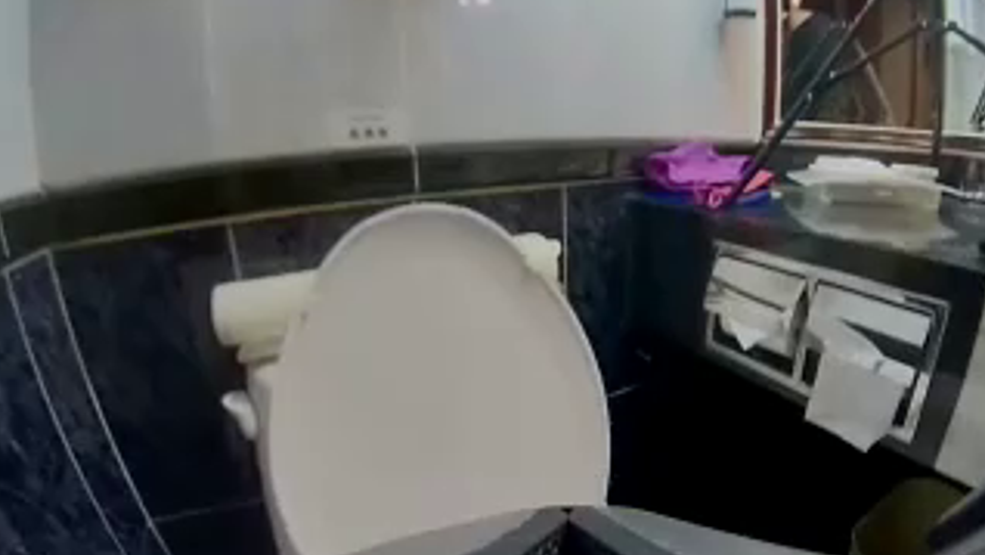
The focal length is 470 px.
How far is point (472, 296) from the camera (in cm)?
46.4
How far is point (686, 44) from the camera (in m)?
0.763
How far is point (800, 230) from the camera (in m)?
0.515
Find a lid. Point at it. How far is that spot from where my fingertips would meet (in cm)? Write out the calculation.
Where the fingertips would meet: pixel (593, 487), depth ≈ 11.0 cm
Lid: pixel (435, 379), depth ≈ 44.6 cm
Ahead = object depth − fingertip depth = 44.6 − 11.0 = 33.6 cm
Right of the fingertips ≈ -13.2 cm
Down from the fingertips ≈ 5.3 cm
Distance = √(ahead² + right² + down²) = √(33.6² + (-13.2)² + 5.3²) = 36.5 cm
